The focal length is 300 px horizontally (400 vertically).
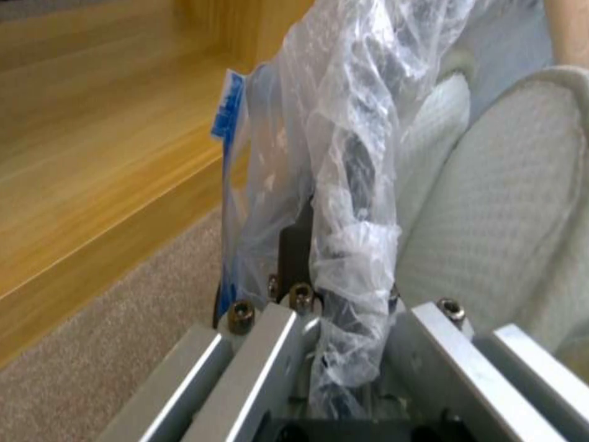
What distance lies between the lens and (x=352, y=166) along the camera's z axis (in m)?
0.104

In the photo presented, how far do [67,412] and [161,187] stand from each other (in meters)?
0.223

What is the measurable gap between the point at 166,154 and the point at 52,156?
139 millimetres

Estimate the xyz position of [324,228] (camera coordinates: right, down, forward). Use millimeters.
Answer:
(10, 2, 104)

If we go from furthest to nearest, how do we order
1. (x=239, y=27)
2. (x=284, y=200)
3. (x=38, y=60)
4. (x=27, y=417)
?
1. (x=239, y=27)
2. (x=38, y=60)
3. (x=27, y=417)
4. (x=284, y=200)

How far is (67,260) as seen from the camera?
337mm

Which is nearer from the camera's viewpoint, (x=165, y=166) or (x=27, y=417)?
(x=27, y=417)

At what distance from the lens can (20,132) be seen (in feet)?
1.306

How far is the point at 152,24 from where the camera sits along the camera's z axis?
1.988ft

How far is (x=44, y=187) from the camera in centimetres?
36.7

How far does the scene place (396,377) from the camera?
0.098m

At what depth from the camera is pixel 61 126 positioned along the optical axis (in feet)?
1.378

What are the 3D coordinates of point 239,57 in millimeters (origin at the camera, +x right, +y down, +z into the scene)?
(-113, -252, 623)

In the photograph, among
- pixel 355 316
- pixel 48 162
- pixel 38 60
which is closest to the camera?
pixel 355 316

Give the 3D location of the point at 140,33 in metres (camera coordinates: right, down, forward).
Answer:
(-0.297, -0.272, 0.581)

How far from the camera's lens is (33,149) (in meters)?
0.390

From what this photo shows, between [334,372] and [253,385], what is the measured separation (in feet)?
0.107

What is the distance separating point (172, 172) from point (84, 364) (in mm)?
210

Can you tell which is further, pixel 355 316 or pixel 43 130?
pixel 43 130

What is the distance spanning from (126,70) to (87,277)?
0.287 m

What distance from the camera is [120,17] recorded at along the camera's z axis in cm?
58.9

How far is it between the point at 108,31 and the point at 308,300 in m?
0.642

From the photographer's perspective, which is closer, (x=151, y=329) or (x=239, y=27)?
(x=151, y=329)
